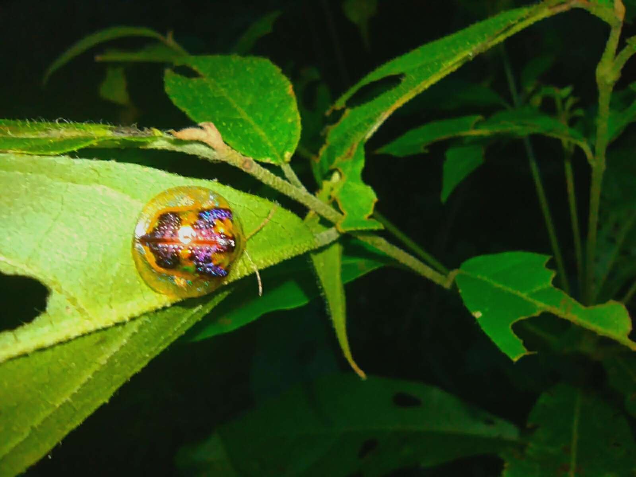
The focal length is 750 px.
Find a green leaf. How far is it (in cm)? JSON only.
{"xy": [406, 90], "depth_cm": 8.0}
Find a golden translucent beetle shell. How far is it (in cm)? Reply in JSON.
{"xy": [187, 241], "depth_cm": 8.7}
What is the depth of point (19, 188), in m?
0.070
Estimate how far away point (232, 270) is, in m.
0.079
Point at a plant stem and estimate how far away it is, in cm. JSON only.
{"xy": [285, 189], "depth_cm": 7.8}
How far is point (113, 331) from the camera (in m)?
0.072
